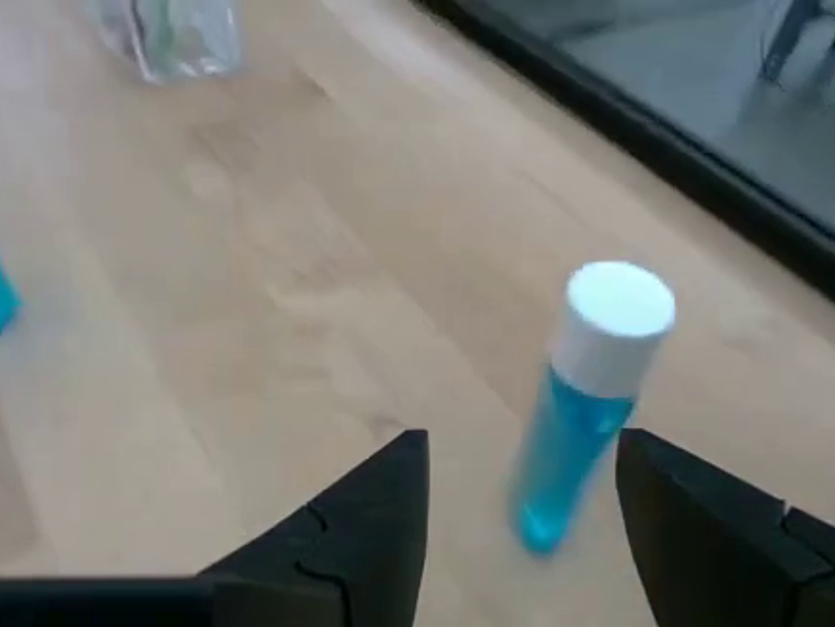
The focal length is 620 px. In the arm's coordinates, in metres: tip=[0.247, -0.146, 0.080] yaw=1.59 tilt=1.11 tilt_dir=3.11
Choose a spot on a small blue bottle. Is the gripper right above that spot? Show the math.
Small blue bottle: pixel (585, 400)
Going straight down, the gripper lands at: (471, 616)
Gap right in the picture ≈ 0.017 m
Gap up in the picture ≈ 0.022 m
Picture right, in the arm's axes = (cos(yaw), sin(yaw)) = (cos(1.59), sin(1.59)) = (-0.019, 1.000)
Picture up, in the arm's axes = (-sin(yaw), cos(yaw)) = (-1.000, -0.019)
Move = gap right × picture right + gap up × picture up = 0.017 × (-0.019, 1.000) + 0.022 × (-1.000, -0.019) = (-0.022, 0.017) m
New position = tip + move = (0.247, -0.146) + (-0.022, 0.017) = (0.225, -0.129) m
Length of the move = √((-0.022)² + 0.017²) = 0.028 m
Lined up (within 0.02 m)? 0.028 ≥ 0.02, so no
